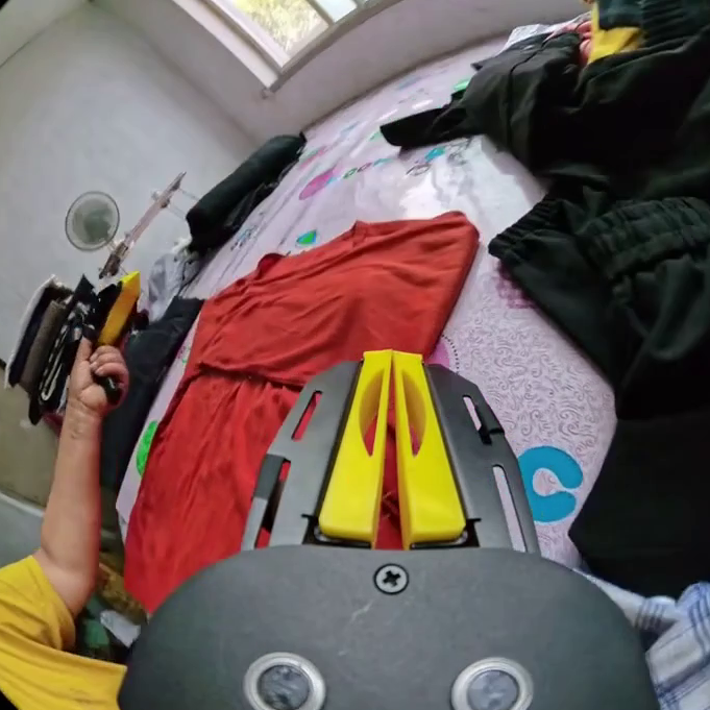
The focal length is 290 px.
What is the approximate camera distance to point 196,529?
284mm

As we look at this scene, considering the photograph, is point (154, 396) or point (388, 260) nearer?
point (388, 260)

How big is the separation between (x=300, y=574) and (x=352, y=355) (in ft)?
0.761

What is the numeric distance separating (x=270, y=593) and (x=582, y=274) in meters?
0.238

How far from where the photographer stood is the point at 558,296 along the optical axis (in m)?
0.173

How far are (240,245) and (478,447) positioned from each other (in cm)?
94.0

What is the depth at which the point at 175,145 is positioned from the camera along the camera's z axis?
5.370 feet

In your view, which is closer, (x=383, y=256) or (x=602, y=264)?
(x=602, y=264)

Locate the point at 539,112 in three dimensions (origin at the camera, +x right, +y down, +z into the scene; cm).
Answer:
(17.1, -23.6, 18.7)

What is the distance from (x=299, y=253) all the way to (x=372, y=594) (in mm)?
507

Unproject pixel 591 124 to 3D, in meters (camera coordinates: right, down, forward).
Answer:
(0.212, -0.216, 0.161)

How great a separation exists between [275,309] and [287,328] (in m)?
0.064

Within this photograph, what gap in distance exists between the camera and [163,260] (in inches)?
46.95

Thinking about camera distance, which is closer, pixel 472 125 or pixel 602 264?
pixel 602 264

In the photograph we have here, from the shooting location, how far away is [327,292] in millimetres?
338

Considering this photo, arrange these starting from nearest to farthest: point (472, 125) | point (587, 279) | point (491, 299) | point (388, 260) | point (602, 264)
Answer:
point (602, 264) → point (587, 279) → point (491, 299) → point (388, 260) → point (472, 125)

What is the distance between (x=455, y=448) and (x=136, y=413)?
81.5 cm

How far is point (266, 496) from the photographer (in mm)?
66

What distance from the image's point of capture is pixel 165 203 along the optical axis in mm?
1411

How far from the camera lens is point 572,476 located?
12.7cm

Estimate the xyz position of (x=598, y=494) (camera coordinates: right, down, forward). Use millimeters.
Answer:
(113, 67, 98)

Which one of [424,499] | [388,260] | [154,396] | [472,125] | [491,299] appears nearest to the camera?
[424,499]

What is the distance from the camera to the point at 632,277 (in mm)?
113
